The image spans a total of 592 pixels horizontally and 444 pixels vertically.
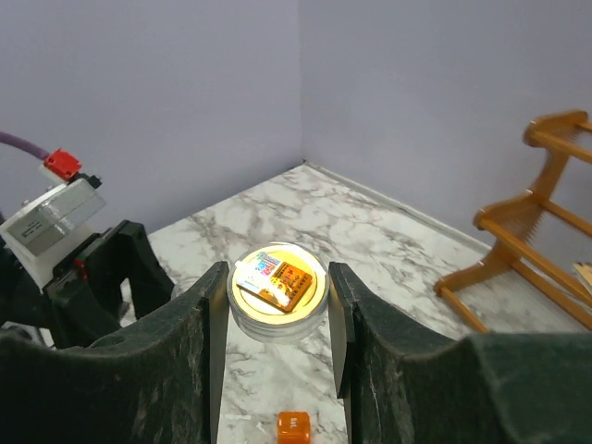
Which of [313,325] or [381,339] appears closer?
[381,339]

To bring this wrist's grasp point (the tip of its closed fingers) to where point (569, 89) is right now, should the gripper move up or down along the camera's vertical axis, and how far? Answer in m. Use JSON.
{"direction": "up", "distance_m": 0.219}

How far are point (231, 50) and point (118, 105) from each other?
0.881ft

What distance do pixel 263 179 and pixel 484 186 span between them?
1.813 feet

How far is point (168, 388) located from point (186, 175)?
815mm

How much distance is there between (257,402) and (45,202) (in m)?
0.39

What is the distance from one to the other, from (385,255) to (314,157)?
1.397ft

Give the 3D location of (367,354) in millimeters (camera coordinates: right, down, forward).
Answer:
(15, 28, 79)

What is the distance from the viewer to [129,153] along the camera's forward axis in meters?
0.73

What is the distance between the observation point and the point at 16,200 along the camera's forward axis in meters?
0.63

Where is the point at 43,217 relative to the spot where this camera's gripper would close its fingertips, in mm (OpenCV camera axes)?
(-145, -22, 65)

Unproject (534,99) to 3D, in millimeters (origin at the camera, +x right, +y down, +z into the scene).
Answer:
(378, -199, 576)

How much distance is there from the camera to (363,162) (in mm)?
909

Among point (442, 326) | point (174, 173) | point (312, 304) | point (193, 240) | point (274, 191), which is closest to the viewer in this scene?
point (312, 304)

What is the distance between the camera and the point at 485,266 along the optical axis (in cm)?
63.7

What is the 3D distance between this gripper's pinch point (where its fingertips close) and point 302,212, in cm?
69.5

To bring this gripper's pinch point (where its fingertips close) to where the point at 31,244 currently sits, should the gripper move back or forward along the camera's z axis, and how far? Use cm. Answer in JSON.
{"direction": "forward", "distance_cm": 7.1}

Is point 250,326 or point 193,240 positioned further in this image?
point 193,240

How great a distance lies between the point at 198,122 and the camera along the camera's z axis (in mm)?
804

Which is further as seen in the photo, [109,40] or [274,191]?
[274,191]

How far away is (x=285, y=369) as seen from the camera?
53.0 cm

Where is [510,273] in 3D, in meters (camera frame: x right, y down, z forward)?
(0.394, 0.092, 0.670)

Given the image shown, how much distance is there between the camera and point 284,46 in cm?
87.1

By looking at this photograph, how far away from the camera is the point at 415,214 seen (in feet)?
2.72

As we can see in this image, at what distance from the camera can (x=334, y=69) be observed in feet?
2.79

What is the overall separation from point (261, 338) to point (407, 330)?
0.07m

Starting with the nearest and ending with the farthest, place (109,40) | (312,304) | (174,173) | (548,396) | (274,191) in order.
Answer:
(548,396) < (312,304) < (109,40) < (174,173) < (274,191)
